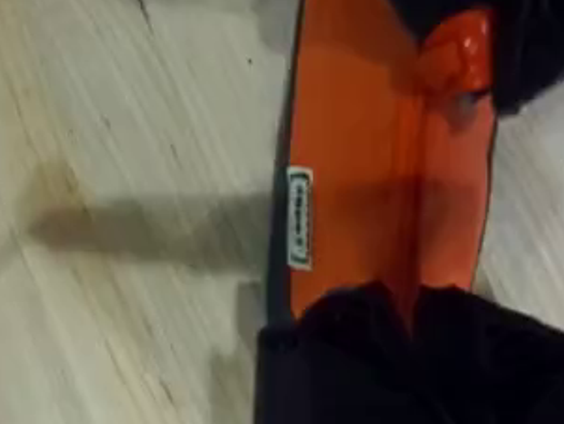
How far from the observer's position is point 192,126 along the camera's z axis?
11.74 inches

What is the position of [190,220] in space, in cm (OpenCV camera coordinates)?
(-4.0, 0.4, 29.6)

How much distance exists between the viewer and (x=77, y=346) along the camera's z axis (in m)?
0.294

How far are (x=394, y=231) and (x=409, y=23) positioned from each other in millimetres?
70

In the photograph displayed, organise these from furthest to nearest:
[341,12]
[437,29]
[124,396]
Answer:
[124,396] → [341,12] → [437,29]

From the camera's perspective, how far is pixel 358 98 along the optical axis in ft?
0.738

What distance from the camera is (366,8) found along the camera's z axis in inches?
8.85

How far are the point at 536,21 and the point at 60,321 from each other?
227 mm

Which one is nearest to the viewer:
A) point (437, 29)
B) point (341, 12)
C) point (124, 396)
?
point (437, 29)

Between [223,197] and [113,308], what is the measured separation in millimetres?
69

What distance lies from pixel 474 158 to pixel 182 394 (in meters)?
0.157

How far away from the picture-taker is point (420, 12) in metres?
0.166

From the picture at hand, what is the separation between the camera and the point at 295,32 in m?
0.297

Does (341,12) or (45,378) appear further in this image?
(45,378)

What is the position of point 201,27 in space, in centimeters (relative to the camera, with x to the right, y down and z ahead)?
(-3.5, -8.0, 30.0)

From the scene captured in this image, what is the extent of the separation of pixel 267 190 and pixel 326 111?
0.218ft

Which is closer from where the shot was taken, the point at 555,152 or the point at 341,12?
the point at 341,12

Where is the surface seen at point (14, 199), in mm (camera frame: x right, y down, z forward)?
(-119, -5, 297)

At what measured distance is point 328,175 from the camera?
235mm

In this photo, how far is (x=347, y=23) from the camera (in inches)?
9.15

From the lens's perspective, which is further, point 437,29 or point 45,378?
point 45,378

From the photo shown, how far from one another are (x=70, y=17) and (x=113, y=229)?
3.75 inches

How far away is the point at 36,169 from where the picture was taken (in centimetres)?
29.7
